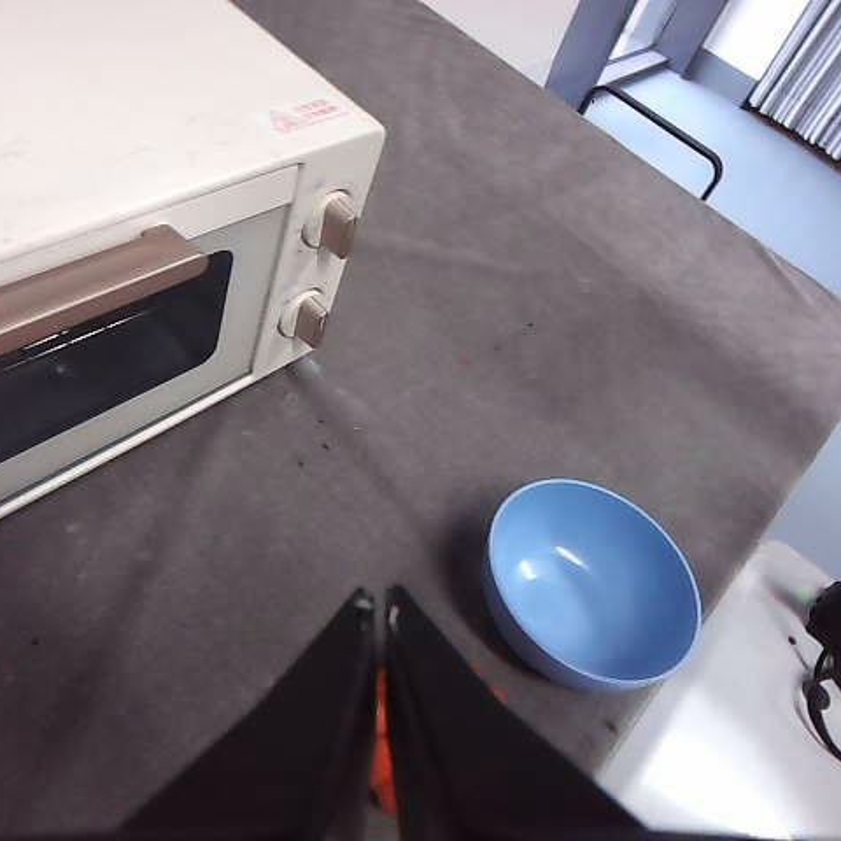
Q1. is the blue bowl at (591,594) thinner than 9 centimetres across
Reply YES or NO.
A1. NO

